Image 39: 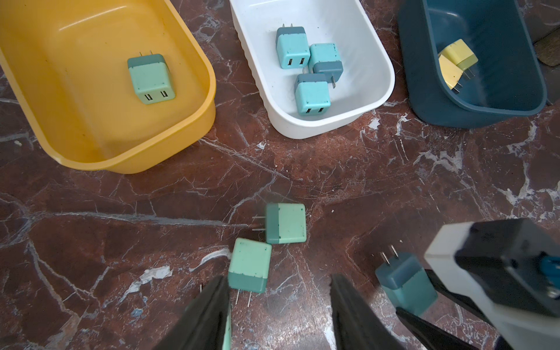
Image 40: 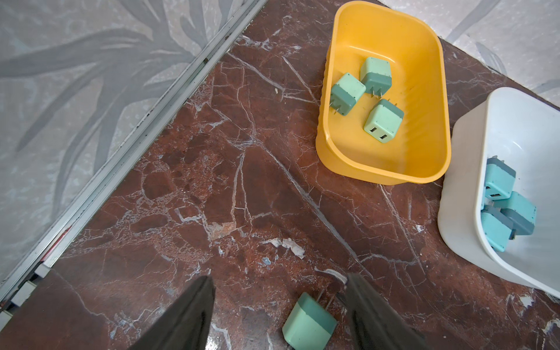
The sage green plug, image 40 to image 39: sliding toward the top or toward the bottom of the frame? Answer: toward the bottom
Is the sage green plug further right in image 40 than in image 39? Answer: yes
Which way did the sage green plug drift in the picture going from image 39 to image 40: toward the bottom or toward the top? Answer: toward the top
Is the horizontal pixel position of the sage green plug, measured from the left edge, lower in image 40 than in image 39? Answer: no
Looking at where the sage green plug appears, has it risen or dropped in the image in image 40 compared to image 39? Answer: risen
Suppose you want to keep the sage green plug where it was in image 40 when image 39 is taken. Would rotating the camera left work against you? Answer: no
